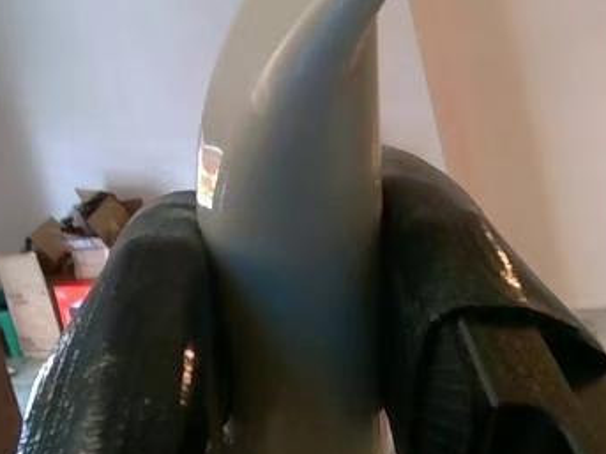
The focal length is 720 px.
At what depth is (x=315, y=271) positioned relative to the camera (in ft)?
0.239

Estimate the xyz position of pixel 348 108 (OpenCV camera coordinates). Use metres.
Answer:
(0.004, -0.011, 0.069)

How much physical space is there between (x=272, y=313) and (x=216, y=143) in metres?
0.018

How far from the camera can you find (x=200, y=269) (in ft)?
0.234

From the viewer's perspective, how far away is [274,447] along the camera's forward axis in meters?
0.086

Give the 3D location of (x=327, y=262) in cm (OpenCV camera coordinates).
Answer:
(0.2, 0.3, 7.3)

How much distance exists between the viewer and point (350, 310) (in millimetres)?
76

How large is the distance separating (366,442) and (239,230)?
32 millimetres

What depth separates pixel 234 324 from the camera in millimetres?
76

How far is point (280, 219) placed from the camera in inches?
2.78

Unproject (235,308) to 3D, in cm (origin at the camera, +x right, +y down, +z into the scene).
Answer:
(-0.7, 0.8, 7.5)

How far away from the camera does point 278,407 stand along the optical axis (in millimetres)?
83

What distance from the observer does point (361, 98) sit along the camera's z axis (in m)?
0.070

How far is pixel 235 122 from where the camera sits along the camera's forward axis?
0.070 metres
